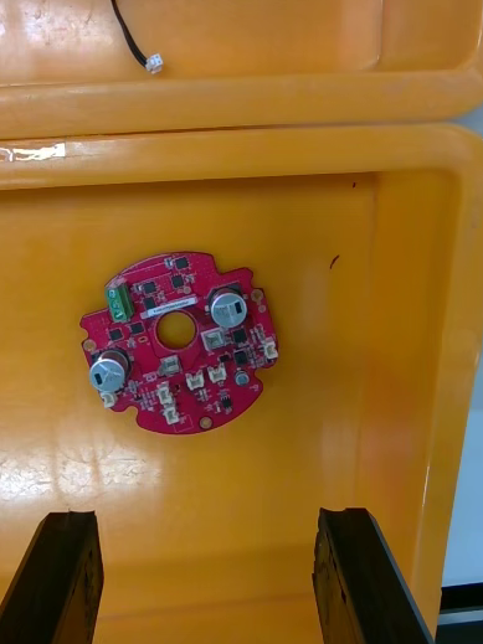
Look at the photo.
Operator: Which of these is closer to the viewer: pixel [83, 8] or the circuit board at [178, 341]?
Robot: pixel [83, 8]
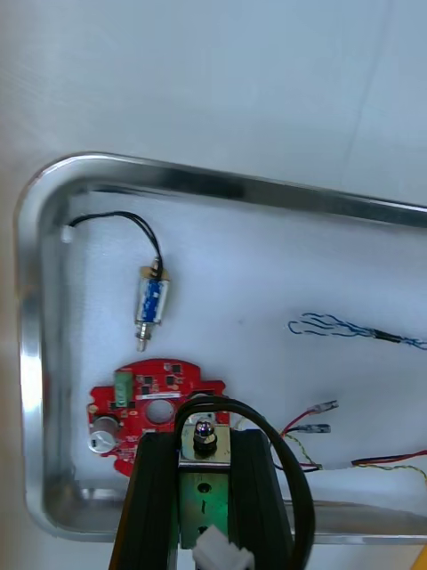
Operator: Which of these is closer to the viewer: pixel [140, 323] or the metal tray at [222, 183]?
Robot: metal tray at [222, 183]
